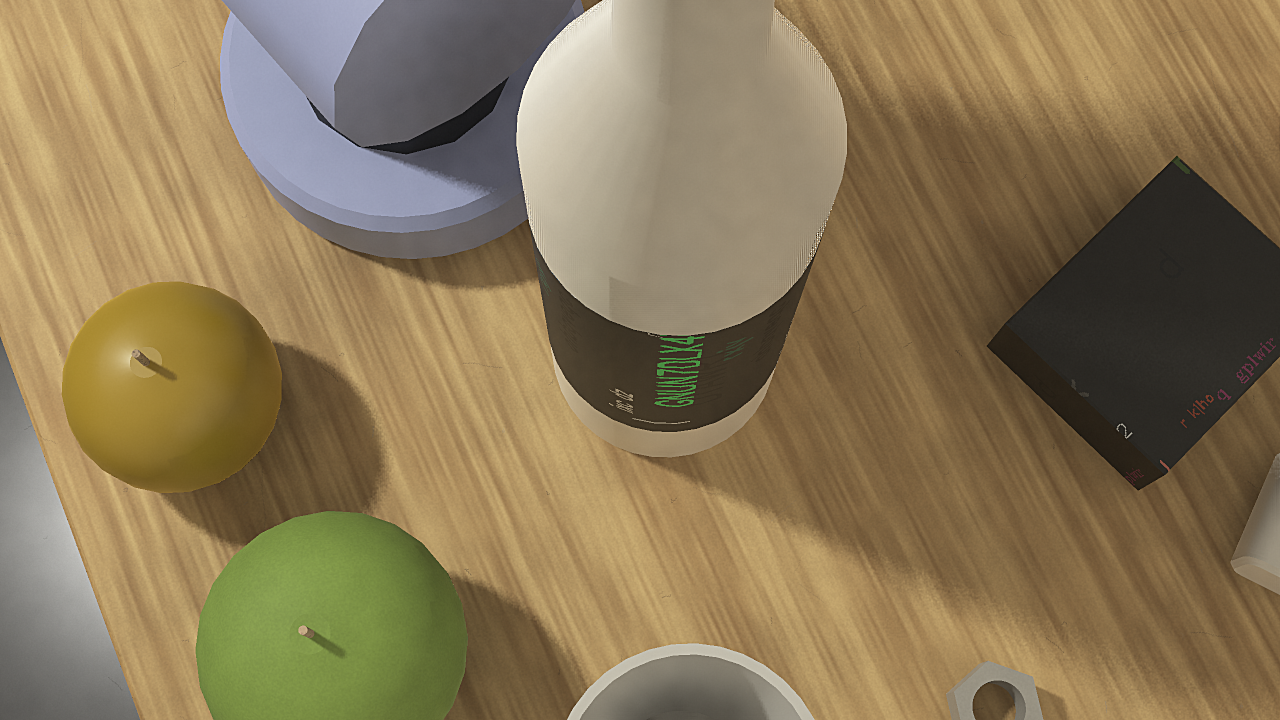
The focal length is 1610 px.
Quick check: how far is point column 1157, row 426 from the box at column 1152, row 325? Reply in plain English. Somewhere around 33 mm.
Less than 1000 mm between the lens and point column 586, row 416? yes
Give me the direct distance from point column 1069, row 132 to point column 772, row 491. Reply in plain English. Looks like 168 mm.
